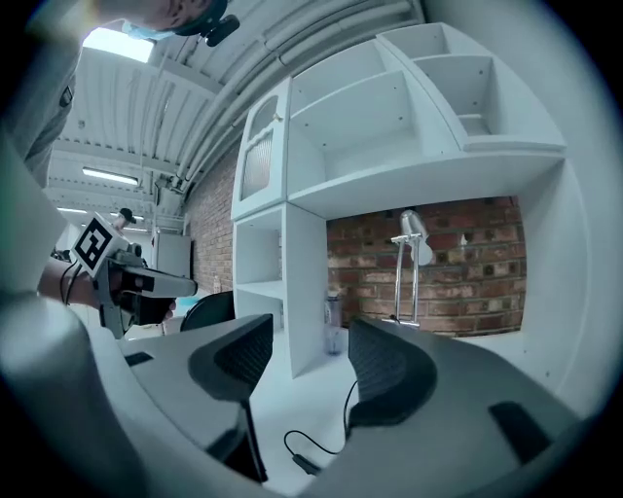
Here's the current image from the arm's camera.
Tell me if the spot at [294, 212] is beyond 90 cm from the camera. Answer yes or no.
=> No
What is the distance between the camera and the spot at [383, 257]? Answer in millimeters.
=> 494 mm
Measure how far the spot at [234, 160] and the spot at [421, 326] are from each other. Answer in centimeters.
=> 189.2 cm
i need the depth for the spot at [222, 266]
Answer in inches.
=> 48.4 in
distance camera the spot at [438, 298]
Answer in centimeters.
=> 37.6 cm
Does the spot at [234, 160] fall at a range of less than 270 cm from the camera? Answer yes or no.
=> Yes
